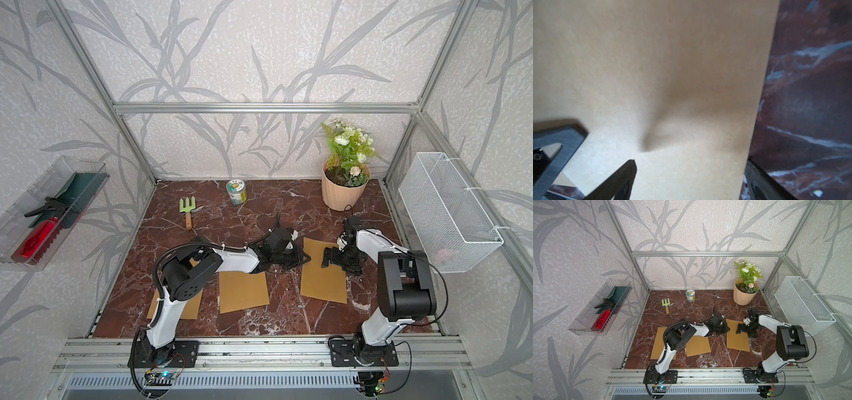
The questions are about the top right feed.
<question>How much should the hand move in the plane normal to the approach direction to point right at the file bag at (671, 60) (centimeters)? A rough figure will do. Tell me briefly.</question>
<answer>1 cm left and 8 cm up should do it.</answer>
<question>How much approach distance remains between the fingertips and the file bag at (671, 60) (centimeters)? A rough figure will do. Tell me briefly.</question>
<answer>1 cm.</answer>
